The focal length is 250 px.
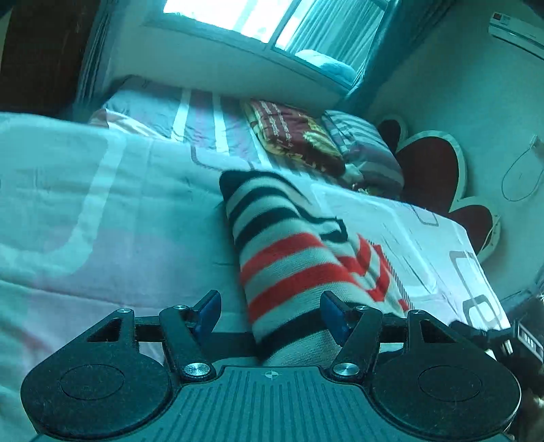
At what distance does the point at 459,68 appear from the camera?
3.943 ft

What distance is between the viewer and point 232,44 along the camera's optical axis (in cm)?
127.5

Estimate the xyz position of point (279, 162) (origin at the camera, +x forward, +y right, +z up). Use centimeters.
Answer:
(117.3, 3.7, 35.4)

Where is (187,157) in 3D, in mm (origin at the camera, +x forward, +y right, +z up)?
(355, -126, 118)

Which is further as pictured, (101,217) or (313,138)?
(313,138)

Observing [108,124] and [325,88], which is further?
[325,88]

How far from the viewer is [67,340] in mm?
133

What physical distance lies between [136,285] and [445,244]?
0.756 metres

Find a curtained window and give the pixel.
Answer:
(272, 17)

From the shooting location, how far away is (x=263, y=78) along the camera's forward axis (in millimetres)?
1511

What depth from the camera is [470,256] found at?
67.3cm

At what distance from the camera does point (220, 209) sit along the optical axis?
31.2 centimetres

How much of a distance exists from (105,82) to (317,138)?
131.0 cm

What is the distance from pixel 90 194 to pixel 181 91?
1.412 meters

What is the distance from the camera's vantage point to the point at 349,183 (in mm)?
1368

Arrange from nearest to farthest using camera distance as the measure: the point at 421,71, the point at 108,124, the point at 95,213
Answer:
1. the point at 95,213
2. the point at 108,124
3. the point at 421,71

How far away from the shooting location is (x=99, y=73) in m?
0.985

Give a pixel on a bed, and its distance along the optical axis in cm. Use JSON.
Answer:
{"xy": [101, 211], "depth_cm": 22.6}

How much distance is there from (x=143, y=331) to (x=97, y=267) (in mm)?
143
